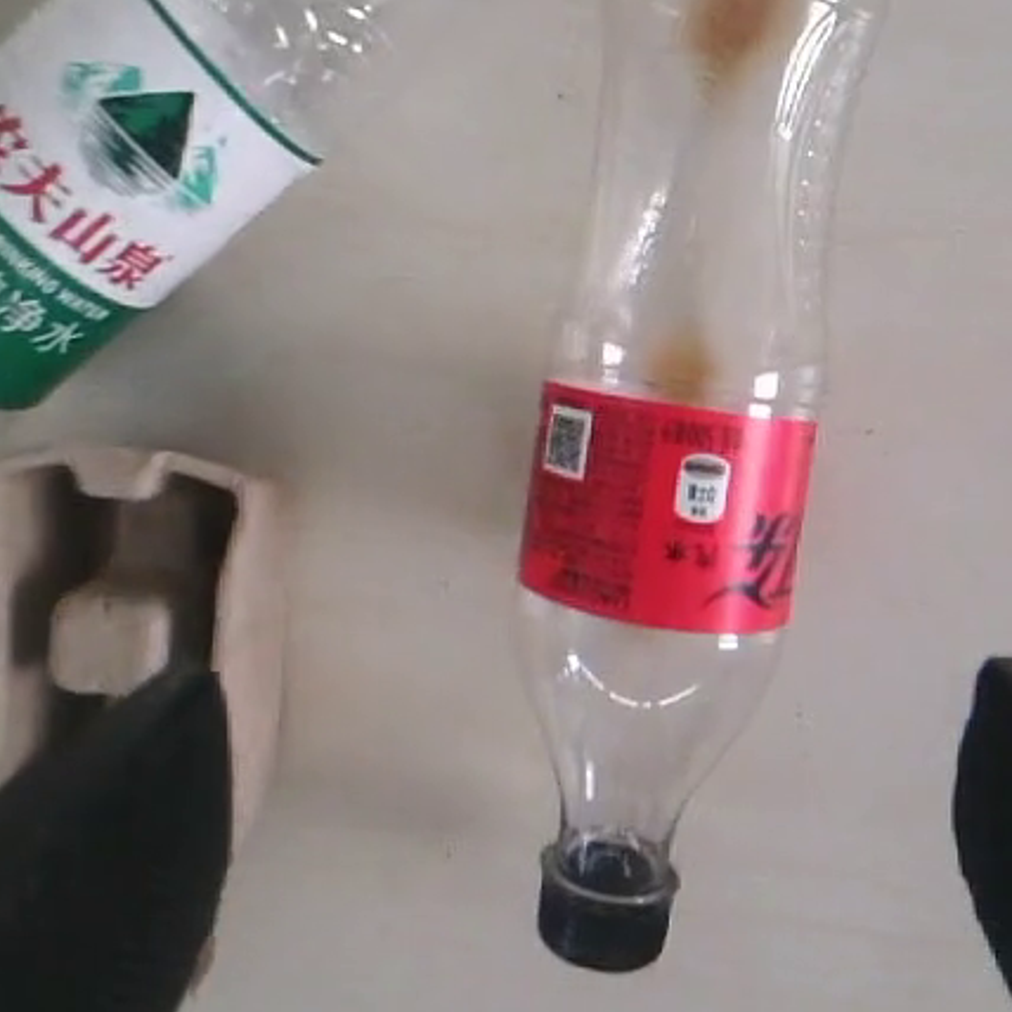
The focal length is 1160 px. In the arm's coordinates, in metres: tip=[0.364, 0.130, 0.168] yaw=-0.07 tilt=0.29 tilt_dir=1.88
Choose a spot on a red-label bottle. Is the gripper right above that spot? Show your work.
Red-label bottle: pixel (665, 530)
Spot straight below the gripper: (649, 546)
Offset right in the picture ≈ 0.003 m
Offset up in the picture ≈ 0.003 m
Picture right, in the arm's axes = (cos(yaw), sin(yaw)) = (cos(-0.07), sin(-0.07)) = (0.998, -0.070)
Picture up, in the arm's axes = (-sin(yaw), cos(yaw)) = (0.070, 0.998)
Move = offset right × picture right + offset up × picture up = 0.003 × (0.998, -0.070) + 0.003 × (0.070, 0.998) = (0.003, 0.003) m
Target = tip + move = (0.364, 0.130) + (0.003, 0.003) = (0.367, 0.133) m
Length of the move = √(0.003² + 0.003²) = 0.004 m
Lined up (within 0.02 m)? 0.004 < 0.02, so yes
